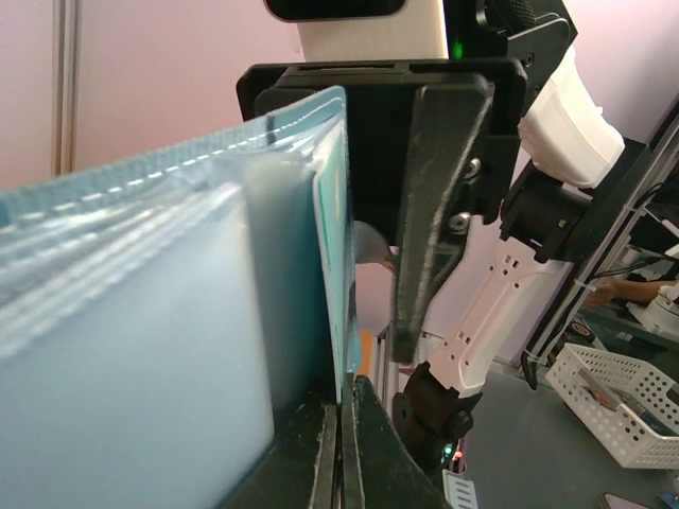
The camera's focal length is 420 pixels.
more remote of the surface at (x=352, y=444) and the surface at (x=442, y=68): The surface at (x=442, y=68)
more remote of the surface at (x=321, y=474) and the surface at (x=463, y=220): The surface at (x=463, y=220)
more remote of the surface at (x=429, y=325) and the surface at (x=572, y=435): The surface at (x=429, y=325)
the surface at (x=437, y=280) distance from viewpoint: 13.3 centimetres
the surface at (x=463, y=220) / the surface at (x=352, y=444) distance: 10.0 centimetres
